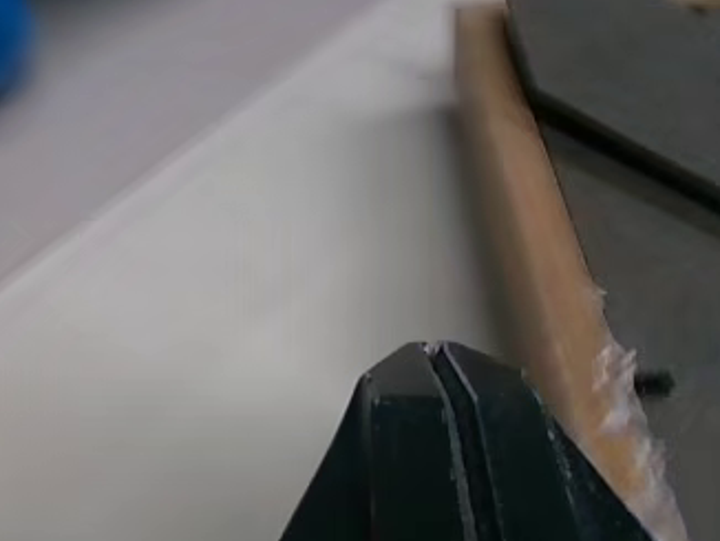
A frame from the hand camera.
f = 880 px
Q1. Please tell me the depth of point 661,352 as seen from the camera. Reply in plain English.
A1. Roughly 134 millimeters from the viewpoint.

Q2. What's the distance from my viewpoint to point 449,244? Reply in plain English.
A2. Around 193 millimeters.

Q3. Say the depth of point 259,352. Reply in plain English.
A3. That's 172 millimeters.

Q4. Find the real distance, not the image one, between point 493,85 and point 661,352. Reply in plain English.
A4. My estimate is 74 millimeters.

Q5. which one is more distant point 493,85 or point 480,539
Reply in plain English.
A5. Point 493,85, by depth.

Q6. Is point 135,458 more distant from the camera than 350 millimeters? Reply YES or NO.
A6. NO

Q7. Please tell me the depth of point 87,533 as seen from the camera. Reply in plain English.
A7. It's 144 millimeters away.

